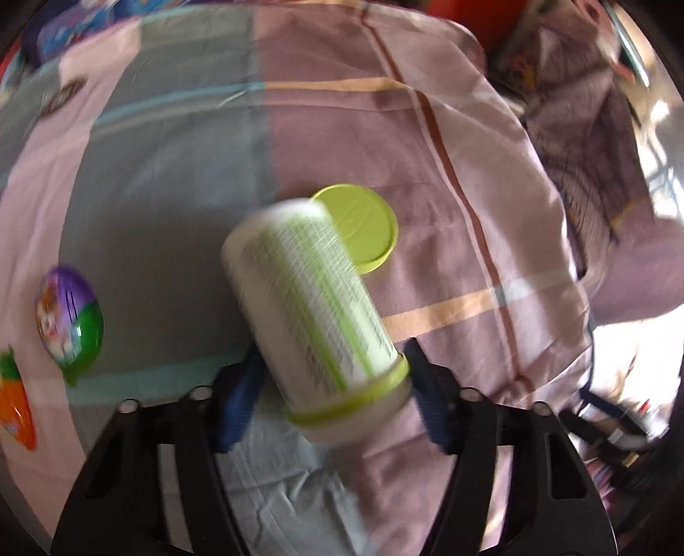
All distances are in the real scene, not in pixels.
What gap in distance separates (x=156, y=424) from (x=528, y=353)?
9.36 inches

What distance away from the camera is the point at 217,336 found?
118 millimetres

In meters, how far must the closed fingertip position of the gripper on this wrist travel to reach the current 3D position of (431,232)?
0.103

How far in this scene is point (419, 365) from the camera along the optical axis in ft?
0.312

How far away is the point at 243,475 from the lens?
10.0 cm

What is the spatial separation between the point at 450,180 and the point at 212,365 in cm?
21.3

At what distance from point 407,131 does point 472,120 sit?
0.075m

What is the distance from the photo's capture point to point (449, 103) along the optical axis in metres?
0.209

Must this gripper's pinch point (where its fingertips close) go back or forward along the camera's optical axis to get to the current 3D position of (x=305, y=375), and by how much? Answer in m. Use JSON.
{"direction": "back", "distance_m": 0.045}

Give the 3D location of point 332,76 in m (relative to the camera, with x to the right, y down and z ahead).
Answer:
(-0.001, -0.188, 0.193)

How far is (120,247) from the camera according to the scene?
114mm

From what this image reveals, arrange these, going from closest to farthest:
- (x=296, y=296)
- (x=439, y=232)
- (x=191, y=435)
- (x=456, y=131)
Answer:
(x=191, y=435), (x=296, y=296), (x=439, y=232), (x=456, y=131)

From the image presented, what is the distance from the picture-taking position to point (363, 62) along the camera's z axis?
0.684 ft

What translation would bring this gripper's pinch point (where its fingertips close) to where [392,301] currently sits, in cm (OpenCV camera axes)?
(3.4, -2.1, 1.8)

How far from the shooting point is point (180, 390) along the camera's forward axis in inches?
4.13

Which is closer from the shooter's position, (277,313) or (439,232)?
(277,313)

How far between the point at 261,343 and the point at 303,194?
0.096m

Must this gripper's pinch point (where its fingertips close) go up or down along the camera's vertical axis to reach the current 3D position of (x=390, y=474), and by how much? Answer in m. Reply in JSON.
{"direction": "down", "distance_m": 0.076}

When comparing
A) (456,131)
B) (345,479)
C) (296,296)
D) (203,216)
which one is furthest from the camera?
(456,131)

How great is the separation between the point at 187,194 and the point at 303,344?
0.378ft

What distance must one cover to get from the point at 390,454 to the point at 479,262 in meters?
0.145

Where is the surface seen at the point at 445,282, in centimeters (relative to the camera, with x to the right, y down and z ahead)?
(7.3, 0.3, 16.1)

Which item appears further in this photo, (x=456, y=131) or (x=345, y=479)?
(x=456, y=131)

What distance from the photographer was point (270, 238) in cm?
9.2

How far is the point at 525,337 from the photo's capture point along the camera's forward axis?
0.166m

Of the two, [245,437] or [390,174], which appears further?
[390,174]

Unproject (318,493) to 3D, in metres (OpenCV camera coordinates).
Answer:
(-0.008, 0.116, 0.106)
